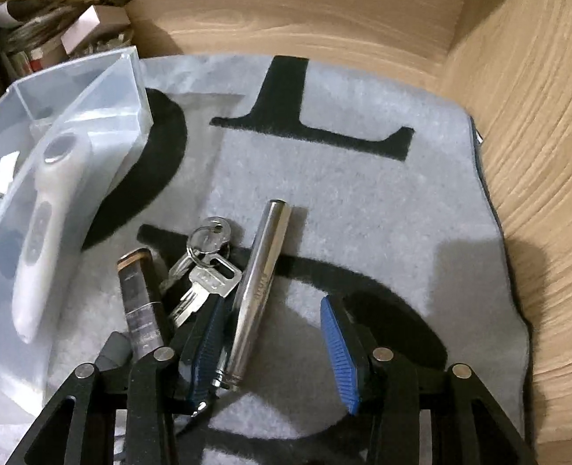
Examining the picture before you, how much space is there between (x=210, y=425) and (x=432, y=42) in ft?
1.368

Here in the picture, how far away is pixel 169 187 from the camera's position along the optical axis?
0.167 m

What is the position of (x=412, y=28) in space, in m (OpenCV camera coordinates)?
(0.158, -0.247, 0.235)

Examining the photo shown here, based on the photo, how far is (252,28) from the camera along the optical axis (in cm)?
27.2

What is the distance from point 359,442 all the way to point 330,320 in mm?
68

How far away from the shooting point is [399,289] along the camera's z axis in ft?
0.463

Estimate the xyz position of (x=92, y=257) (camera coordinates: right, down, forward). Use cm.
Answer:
(-11.8, 1.5, 13.5)

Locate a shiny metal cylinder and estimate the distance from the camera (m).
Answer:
[260,283], 0.127 m

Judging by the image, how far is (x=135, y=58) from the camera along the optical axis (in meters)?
0.146

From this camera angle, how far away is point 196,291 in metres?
0.132

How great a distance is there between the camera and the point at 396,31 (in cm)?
24.4

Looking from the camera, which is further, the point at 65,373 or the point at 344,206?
the point at 344,206

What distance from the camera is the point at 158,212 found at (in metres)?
0.156

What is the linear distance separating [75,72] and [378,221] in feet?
0.867

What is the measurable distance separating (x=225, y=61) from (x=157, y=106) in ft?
0.343

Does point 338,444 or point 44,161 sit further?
point 44,161

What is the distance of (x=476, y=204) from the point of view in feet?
0.587

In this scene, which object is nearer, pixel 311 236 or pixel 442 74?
pixel 311 236
